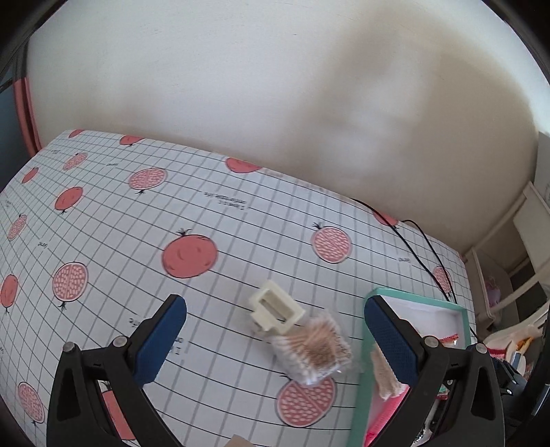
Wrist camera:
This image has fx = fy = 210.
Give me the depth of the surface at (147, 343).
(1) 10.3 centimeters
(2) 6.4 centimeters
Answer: 2
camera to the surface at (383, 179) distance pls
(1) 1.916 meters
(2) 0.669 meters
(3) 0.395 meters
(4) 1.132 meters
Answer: 3
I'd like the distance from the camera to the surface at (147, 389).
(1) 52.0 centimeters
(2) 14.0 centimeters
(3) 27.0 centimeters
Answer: 2
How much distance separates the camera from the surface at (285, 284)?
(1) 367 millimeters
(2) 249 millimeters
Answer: 2
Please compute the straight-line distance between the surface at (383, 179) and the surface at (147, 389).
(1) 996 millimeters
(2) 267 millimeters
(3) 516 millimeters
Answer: 3
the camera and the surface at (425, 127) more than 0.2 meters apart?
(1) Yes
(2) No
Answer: 1
